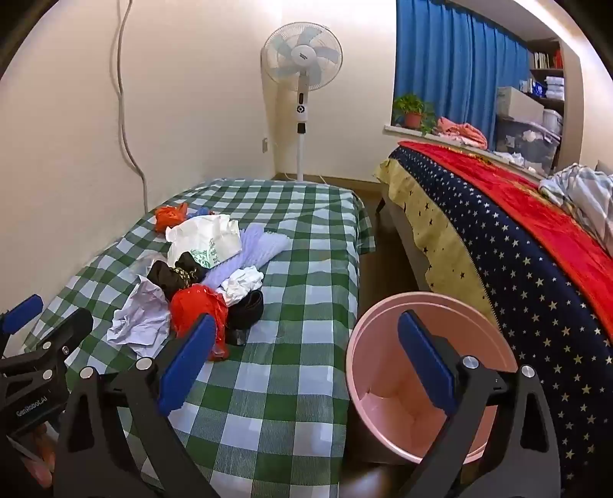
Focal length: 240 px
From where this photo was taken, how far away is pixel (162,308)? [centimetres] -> 22
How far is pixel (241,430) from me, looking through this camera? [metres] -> 0.15
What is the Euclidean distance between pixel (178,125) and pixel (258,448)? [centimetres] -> 71
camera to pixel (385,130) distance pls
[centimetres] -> 139
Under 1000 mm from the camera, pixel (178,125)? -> yep
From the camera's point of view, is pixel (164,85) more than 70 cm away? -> nope
